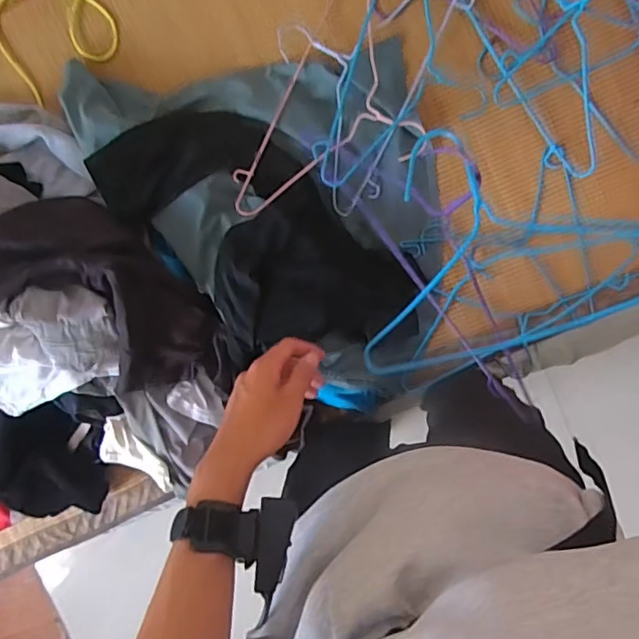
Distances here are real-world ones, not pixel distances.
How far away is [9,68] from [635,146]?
1.036 metres

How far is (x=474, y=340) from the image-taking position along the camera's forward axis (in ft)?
3.041

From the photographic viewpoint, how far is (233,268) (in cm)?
83.9

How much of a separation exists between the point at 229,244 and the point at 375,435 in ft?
1.562

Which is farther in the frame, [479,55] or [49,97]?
[49,97]

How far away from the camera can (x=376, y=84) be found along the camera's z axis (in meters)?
0.854

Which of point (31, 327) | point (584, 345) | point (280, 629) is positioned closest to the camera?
point (280, 629)

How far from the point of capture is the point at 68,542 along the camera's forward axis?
1099mm

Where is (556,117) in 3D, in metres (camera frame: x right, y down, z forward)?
(0.367, -0.313, 0.859)

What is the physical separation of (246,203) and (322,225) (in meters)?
0.126

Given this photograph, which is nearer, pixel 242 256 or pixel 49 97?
pixel 242 256

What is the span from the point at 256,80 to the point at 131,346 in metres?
0.463

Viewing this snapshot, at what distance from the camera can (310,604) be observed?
1.407 feet

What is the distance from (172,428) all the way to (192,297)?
8.86 inches

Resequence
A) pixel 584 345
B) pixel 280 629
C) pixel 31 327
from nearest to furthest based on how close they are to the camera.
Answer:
pixel 280 629
pixel 31 327
pixel 584 345

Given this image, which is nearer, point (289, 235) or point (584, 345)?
point (289, 235)

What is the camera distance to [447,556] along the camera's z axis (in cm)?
40.0

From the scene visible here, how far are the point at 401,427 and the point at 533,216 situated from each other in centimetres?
54.1

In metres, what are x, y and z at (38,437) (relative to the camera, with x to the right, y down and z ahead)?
(-0.475, 0.200, 0.937)

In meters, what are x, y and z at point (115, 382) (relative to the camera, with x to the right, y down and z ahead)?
(-0.325, 0.101, 0.885)

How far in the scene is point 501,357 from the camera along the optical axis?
0.911 m

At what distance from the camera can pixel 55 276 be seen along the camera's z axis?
84.6 centimetres

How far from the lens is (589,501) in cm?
45.0
